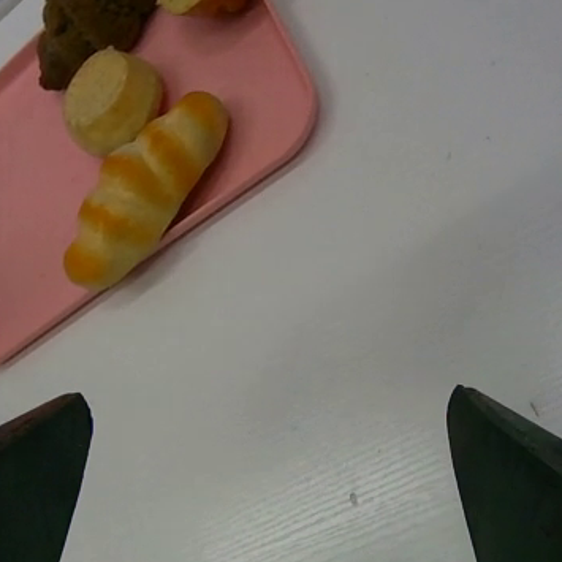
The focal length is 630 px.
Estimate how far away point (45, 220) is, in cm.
42.9
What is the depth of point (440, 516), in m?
0.270
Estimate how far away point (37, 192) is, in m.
0.439
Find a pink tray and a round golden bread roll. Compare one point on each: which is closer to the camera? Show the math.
Pink tray: at (10, 178), depth: about 45.7 cm
Round golden bread roll: at (116, 91), depth: about 36.6 cm
Comparison: 36.6 < 45.7
Answer: round golden bread roll
